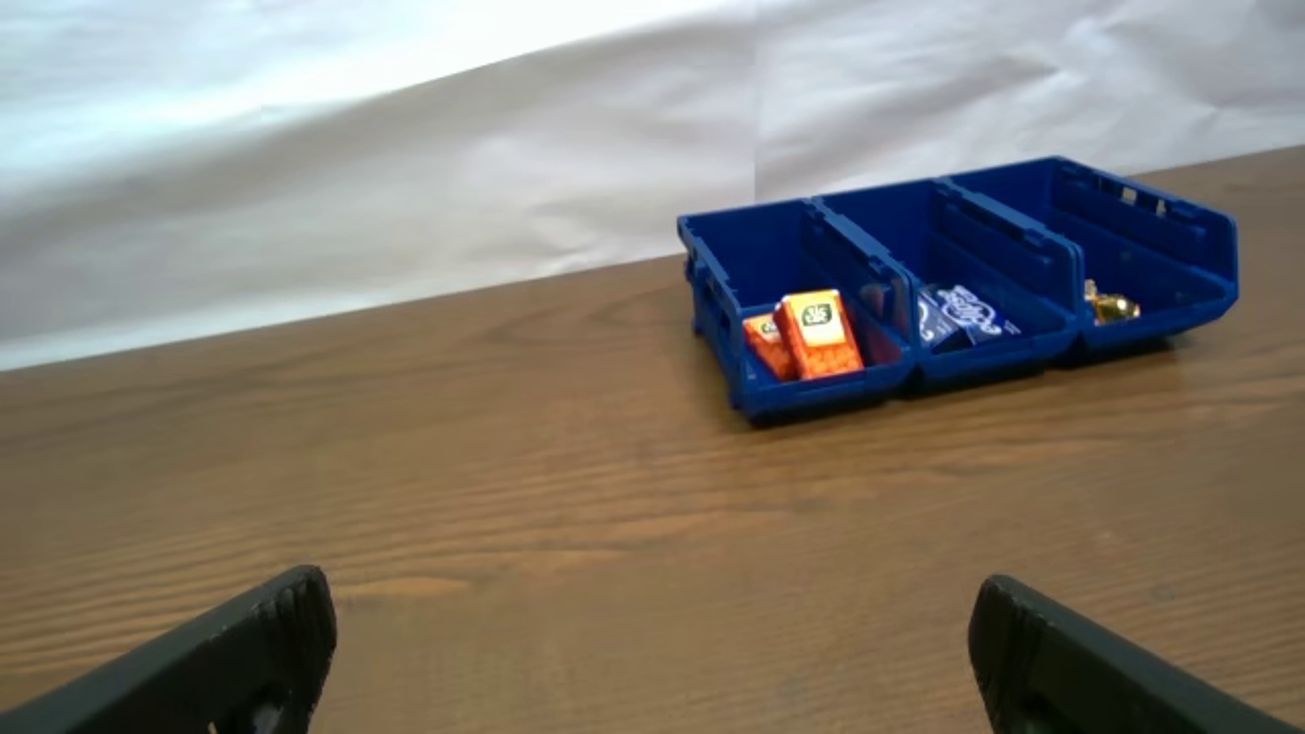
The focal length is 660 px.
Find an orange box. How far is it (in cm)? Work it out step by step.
Position in the image: (812, 323)
Edge pixels: (803, 295), (830, 374)
Span in the image = √((830 - 803)² + (374 - 295)²) = 83 px
Real span ≈ 5.2 cm
Depth = focal length · real span / span in the image = 660 · 5.2 / 83 = 41.3 cm
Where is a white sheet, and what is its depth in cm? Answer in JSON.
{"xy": [288, 160], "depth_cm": 53.3}
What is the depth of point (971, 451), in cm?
35.6
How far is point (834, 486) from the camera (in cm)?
34.6
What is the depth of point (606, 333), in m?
0.515
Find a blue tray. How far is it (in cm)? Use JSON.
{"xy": [1012, 231], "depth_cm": 40.9}
